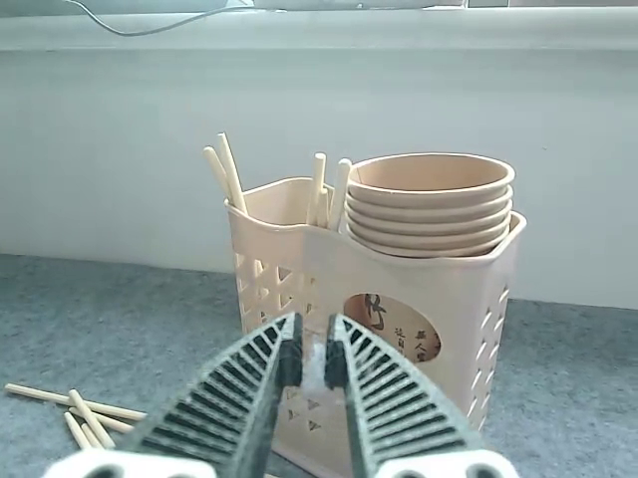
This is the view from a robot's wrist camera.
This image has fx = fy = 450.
The estimated depth of point (334,94) from the camera is 43.8 cm.
In this image, the depth of point (22,340) is roughly 40.3 cm.
Of point (542,80) and point (29,257), the one with the larger depth is point (29,257).
Of point (435,111) and point (179,231), the one with the larger depth is point (179,231).
The distance from the camera to point (18,64) is 50.0 cm.
